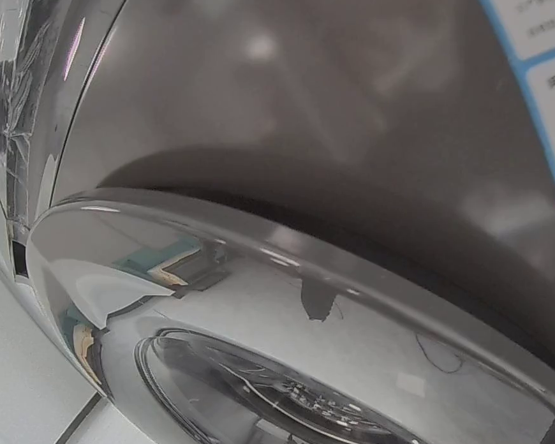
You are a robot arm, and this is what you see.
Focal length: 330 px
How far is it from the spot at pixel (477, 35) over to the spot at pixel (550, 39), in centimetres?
1.4 cm

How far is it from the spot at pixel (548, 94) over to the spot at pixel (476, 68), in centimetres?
1.5 cm

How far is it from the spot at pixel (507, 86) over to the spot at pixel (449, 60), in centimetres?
1.3 cm

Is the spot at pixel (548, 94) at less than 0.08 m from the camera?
yes

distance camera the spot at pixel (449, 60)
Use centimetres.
5.9 cm

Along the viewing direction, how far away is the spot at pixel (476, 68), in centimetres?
5.6 cm

